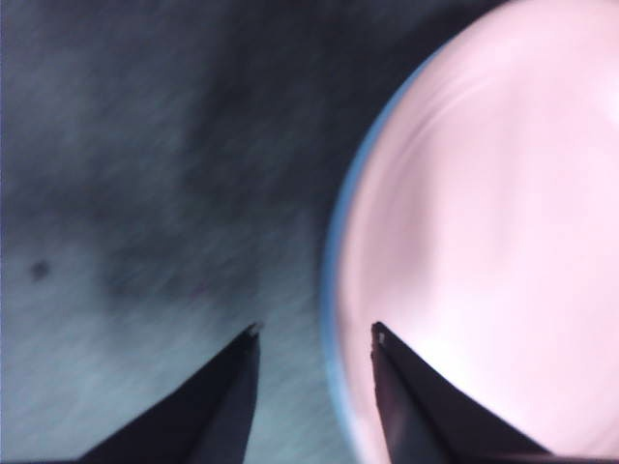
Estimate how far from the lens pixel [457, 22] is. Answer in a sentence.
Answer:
Looking through the camera, pixel [457, 22] is about 166 mm away.
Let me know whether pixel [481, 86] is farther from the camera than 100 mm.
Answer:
yep
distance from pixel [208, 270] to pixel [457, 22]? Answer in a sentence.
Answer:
In the real scene, pixel [208, 270] and pixel [457, 22] are separated by 129 mm, point to point.
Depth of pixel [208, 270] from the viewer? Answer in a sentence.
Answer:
Pixel [208, 270] is at a depth of 139 mm.
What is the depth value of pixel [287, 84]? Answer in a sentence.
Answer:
Pixel [287, 84] is at a depth of 144 mm.
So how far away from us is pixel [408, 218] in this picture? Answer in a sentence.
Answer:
Relative to the camera, pixel [408, 218] sits at a depth of 144 mm.
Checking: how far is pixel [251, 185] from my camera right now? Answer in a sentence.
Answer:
In camera coordinates, pixel [251, 185] has a depth of 142 mm.
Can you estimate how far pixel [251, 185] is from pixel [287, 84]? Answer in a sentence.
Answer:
Taking depth into account, pixel [287, 84] and pixel [251, 185] are 35 mm apart.
